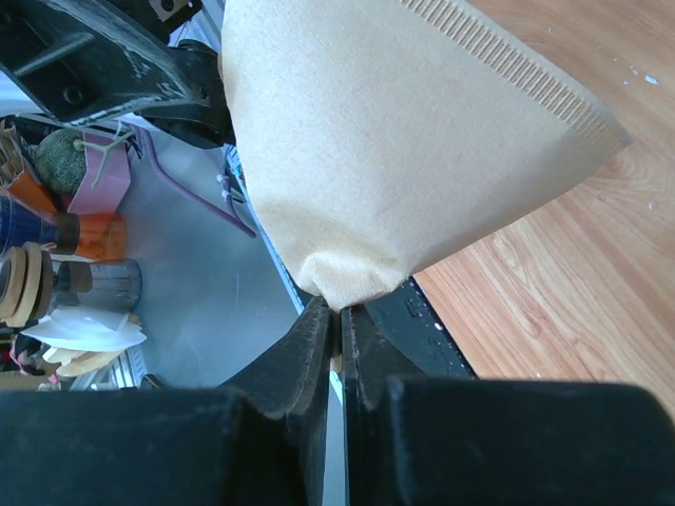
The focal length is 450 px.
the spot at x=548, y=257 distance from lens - 0.311 m
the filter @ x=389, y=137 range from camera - 0.114 m
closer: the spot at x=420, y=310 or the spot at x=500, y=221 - the spot at x=500, y=221
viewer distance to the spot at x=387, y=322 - 0.398 m
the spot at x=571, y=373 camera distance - 0.296 m
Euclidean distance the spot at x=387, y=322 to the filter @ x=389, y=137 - 0.299 m
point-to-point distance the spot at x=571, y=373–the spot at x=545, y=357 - 0.018 m
